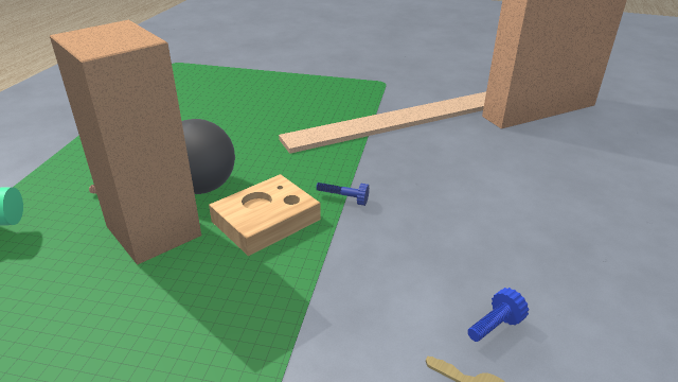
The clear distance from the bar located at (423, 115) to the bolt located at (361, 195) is 7.7 cm.
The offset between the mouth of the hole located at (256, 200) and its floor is 0.7 cm.
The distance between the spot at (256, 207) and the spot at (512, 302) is 21.8 cm.
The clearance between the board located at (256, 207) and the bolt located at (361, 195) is 1.8 cm.
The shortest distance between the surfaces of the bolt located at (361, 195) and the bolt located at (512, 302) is 14.3 cm.
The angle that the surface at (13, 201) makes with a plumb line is 0°.
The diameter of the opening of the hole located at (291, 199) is 1.4 cm.
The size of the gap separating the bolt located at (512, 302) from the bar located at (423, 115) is 25.7 cm.
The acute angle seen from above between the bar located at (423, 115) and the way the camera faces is 65°.
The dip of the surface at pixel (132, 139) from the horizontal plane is 90°.
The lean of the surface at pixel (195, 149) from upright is 41°.
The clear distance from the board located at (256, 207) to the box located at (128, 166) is 1.6 cm.
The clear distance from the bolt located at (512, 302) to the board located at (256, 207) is 15.8 cm.
